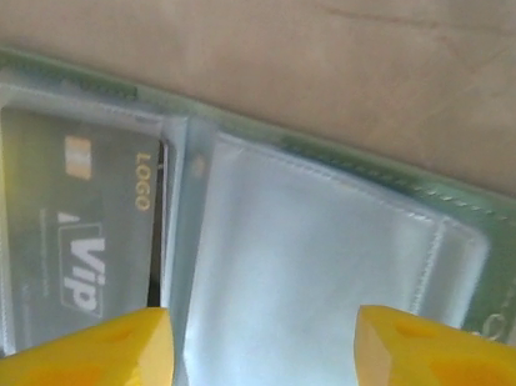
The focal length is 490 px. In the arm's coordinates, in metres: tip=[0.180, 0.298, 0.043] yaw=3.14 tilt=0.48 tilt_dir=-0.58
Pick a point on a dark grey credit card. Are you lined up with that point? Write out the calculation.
Dark grey credit card: at (83, 183)
Where the gripper would land: (303, 277)
Error right in the image ≈ -0.062 m
Error up in the image ≈ 0.018 m
Image right, in the arm's axes = (cos(yaw), sin(yaw)) = (cos(3.14), sin(3.14)) = (-1.000, 0.002)
Image up, in the arm's axes = (-sin(yaw), cos(yaw)) = (-0.002, -1.000)
Move = error right × image right + error up × image up = -0.062 × (-1.000, 0.002) + 0.018 × (-0.002, -1.000) = (0.062, -0.018) m
New position = tip + move = (0.180, 0.298) + (0.062, -0.018) = (0.242, 0.280) m
Distance to move = √(0.062² + (-0.018)²) = 0.065 m
Lined up (within 0.02 m)? 0.065 ≥ 0.02, so no
